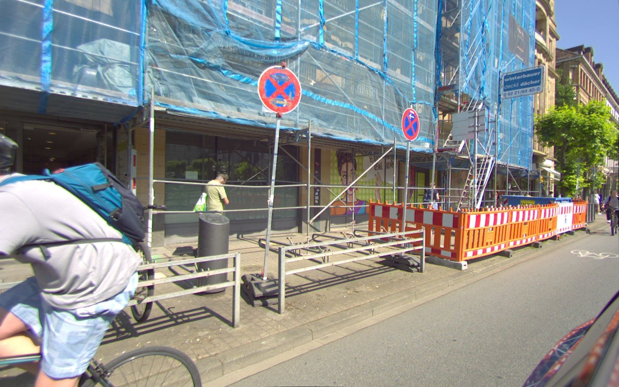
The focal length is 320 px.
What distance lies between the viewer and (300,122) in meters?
7.07

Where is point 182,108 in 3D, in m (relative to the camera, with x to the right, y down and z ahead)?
(-2.07, -1.32, 5.41)

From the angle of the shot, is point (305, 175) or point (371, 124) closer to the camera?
point (371, 124)

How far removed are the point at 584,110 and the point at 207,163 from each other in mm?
21127

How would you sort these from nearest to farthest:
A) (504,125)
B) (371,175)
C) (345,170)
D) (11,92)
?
1. (11,92)
2. (345,170)
3. (371,175)
4. (504,125)

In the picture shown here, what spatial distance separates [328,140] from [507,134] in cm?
1106

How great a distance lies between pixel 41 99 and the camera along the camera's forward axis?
4475mm

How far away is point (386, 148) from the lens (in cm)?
984

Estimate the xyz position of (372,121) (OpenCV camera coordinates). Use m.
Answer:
(1.82, -1.78, 8.63)

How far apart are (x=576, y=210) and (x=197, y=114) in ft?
44.4

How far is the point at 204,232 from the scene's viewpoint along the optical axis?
161 inches

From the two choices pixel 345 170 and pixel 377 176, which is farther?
pixel 377 176

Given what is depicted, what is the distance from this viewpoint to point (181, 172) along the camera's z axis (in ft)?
24.9

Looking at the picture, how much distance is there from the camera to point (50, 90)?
429 cm

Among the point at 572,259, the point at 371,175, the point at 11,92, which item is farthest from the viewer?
the point at 371,175

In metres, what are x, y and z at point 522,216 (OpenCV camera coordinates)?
(5.29, 0.62, 7.78)

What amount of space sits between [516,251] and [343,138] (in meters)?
4.98

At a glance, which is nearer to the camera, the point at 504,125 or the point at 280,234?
the point at 280,234

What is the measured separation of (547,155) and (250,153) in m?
25.6

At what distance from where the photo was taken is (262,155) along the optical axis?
29.7 feet

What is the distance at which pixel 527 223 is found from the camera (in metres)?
8.12

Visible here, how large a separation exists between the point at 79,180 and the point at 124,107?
4335mm

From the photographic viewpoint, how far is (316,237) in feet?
29.6
